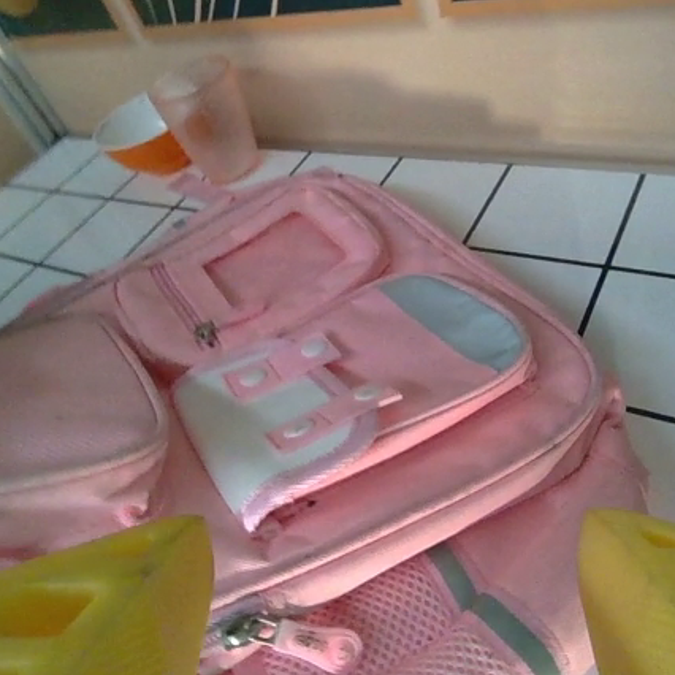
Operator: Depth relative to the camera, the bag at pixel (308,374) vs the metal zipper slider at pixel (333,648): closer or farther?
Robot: farther
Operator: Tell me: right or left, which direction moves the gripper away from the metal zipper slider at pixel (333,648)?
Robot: right
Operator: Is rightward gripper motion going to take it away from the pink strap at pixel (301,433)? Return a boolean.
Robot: True
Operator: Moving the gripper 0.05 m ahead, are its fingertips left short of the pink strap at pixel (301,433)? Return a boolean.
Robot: True
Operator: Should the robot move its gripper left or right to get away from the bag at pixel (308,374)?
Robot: right
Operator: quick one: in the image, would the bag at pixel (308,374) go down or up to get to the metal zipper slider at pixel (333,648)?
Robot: down
